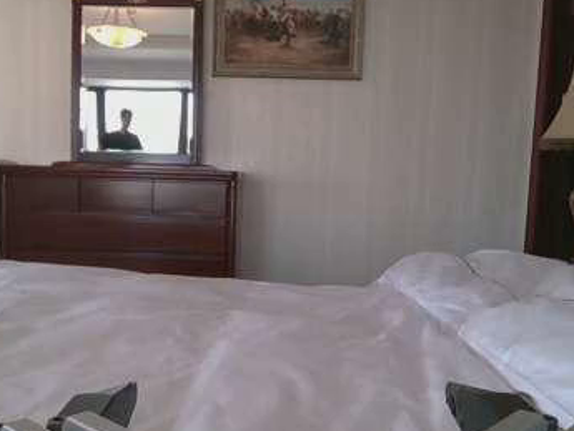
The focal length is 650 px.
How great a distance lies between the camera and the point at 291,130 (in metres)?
3.542

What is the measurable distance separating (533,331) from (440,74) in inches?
111.93

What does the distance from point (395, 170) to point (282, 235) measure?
27.70 inches

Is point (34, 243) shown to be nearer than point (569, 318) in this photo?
No

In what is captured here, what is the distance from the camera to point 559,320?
2.890ft

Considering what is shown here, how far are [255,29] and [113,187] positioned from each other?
1.150m

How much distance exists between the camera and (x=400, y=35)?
3510 mm

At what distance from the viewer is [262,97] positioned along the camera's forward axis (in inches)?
138.87

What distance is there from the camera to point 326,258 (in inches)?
141.34

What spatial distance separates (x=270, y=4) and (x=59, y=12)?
1131mm

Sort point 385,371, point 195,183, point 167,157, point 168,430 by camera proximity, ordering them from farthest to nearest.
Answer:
point 167,157 > point 195,183 > point 385,371 > point 168,430

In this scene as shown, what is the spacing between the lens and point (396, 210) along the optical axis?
3571 millimetres

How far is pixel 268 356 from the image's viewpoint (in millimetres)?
887

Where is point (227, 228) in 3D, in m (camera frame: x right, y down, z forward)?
(-0.287, 0.065, 3.094)

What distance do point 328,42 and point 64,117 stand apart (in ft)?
4.854

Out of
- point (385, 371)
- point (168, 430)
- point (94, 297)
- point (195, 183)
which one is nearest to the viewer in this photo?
point (168, 430)

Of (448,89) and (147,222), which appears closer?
(147,222)

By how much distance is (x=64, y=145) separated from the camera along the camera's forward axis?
353.4 cm

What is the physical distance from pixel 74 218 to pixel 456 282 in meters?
2.194

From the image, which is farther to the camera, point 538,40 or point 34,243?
point 538,40

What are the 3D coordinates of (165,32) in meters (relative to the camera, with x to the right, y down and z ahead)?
(-0.642, -0.963, 3.454)

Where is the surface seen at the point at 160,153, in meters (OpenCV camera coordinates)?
(-0.684, -0.330, 3.511)

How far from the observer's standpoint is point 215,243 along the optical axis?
310.0cm
